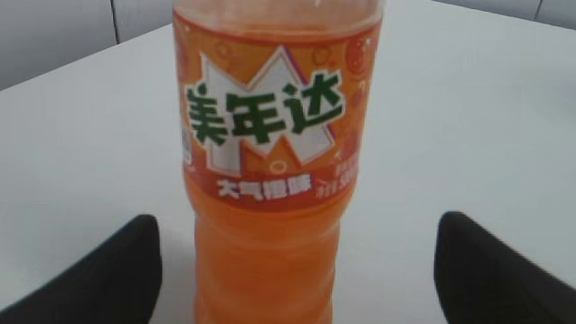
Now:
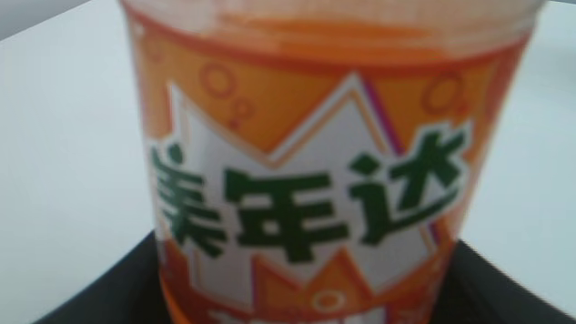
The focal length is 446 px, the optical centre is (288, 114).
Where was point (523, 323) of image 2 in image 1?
on the gripper
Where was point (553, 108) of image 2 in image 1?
out of view
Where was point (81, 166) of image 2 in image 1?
hidden
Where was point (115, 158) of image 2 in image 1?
hidden
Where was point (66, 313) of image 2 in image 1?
on the gripper
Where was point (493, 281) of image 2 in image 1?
on the gripper
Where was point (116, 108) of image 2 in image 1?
hidden
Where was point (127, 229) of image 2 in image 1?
hidden
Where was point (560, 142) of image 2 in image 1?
out of view
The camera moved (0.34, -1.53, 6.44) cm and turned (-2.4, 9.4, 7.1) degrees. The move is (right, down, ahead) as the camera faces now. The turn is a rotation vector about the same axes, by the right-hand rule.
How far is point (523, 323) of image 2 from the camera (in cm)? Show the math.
In image 1: it moves with the camera, so can't triangulate
Depth by eye ≈ 7.1 cm
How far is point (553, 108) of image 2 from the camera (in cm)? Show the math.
In image 1: out of view, so can't triangulate
Depth by eye ≈ 30.4 cm
